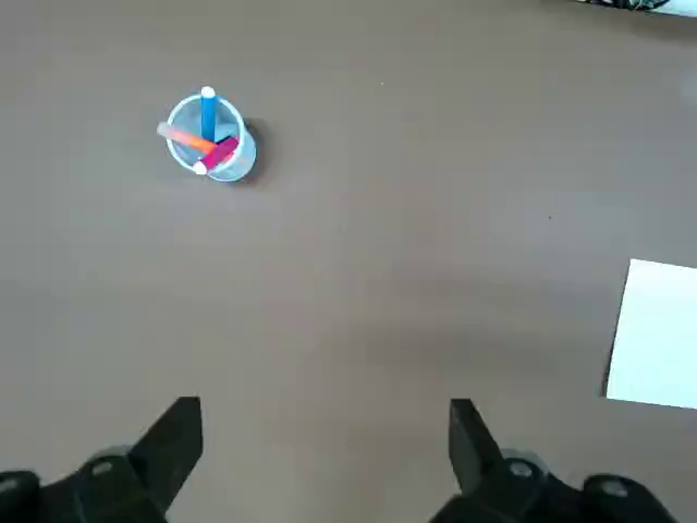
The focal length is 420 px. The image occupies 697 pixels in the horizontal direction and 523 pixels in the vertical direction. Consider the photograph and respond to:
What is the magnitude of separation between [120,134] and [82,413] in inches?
16.00

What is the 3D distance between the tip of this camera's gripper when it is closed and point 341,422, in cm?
50.4

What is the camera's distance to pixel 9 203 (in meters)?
0.583

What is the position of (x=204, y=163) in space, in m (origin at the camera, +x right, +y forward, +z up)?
(-0.164, 0.472, 0.116)

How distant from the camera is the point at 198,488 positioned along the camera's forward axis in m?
0.631

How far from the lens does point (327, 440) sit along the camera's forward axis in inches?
24.79

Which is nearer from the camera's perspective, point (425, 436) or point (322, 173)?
point (322, 173)

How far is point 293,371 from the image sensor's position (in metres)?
0.618

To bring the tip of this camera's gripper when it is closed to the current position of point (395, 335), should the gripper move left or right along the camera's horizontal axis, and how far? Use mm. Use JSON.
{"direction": "right", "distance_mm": 75}

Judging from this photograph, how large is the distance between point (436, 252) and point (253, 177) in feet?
0.917

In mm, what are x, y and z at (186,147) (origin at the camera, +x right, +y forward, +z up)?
(-198, 510, 146)

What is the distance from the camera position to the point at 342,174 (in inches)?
23.36

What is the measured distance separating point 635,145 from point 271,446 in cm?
68.7

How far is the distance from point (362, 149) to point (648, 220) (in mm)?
430

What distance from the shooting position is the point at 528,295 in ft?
2.024

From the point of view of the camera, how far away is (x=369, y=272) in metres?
0.607

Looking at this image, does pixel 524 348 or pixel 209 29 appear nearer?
pixel 209 29

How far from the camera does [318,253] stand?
603 mm

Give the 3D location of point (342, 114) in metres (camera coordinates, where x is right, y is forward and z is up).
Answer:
(-0.011, 0.585, 0.212)

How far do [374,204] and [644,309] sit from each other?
0.432 metres

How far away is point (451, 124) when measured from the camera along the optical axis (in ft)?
1.938

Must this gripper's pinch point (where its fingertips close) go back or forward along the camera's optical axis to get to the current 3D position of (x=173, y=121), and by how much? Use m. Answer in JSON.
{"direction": "forward", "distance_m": 0.336}

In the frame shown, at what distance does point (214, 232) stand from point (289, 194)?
11.9 cm

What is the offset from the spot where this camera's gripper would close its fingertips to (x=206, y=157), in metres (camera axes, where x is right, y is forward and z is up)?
(-0.157, 0.326, 0.177)
